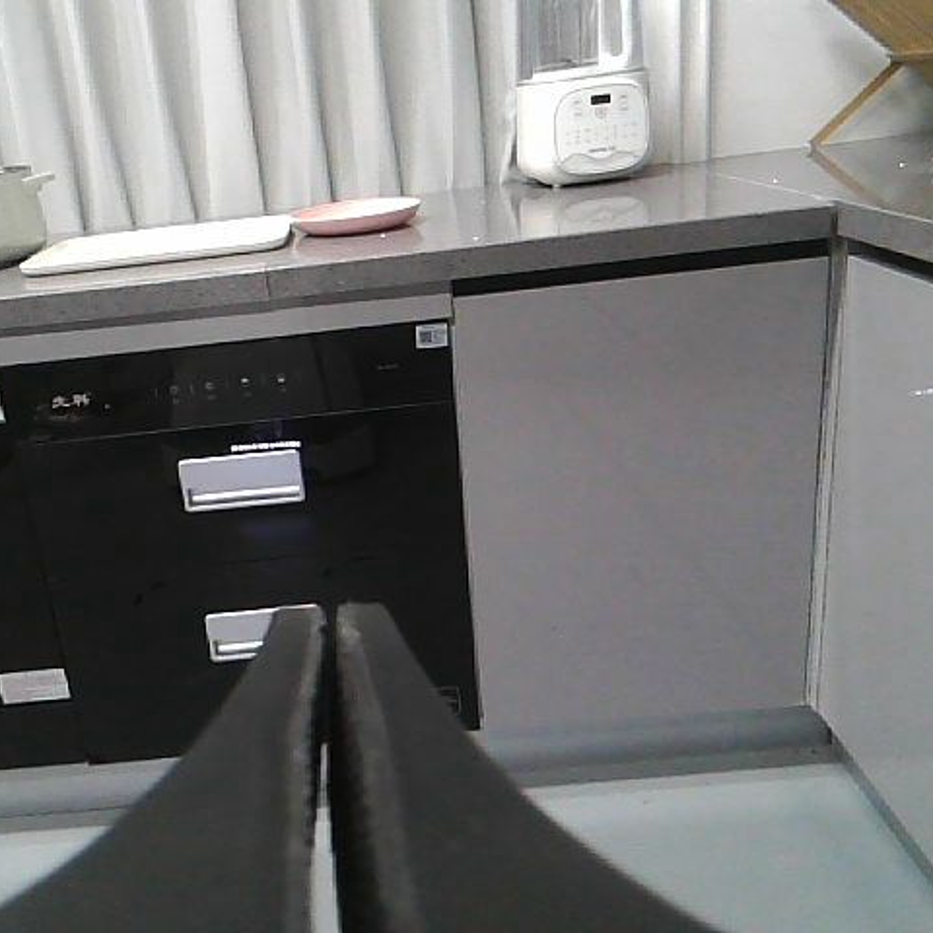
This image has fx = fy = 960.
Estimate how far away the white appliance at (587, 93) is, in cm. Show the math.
True size ~ 20.3 cm
Opposite edges: (518, 93), (646, 93)
Apparent size = 646 - 518 = 128 px
Depth = focal length * true size / apparent size = 960 * 20.3 / 128 = 152.2 cm
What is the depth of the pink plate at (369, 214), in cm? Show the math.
True size ~ 17.5 cm
Opposite edges: (294, 223), (416, 209)
Apparent size = sqrt((416 - 294)**2 + (223 - 209)**2) = 123 px
Depth = focal length * true size / apparent size = 960 * 17.5 / 123 = 136.6 cm
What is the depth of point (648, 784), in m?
1.449
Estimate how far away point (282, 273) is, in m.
1.189
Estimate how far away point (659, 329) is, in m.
1.213
